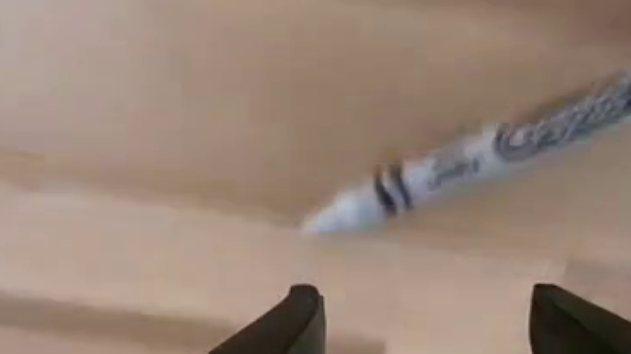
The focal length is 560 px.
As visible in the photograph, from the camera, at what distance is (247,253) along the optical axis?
13.7 cm

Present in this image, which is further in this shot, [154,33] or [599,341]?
[154,33]

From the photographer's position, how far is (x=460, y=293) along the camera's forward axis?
0.139 metres

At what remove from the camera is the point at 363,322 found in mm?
147

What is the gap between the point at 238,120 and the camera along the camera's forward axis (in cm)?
11.8

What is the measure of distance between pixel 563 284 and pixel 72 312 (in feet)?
0.421

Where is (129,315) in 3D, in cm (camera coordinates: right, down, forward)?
(-4.9, 3.7, 15.2)

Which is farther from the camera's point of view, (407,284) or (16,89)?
(407,284)

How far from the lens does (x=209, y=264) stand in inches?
5.51

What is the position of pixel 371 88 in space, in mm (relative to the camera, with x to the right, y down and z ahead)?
(12, -18, 111)

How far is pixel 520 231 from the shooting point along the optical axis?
0.415 ft

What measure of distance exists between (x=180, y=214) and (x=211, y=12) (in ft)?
0.158

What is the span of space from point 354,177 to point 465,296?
0.152 ft

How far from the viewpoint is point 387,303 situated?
5.64 inches

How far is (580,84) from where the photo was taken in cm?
10.6

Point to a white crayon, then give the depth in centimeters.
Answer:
[527,127], 11.2 centimeters

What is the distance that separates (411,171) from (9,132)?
0.085 m

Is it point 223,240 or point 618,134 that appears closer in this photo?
point 618,134
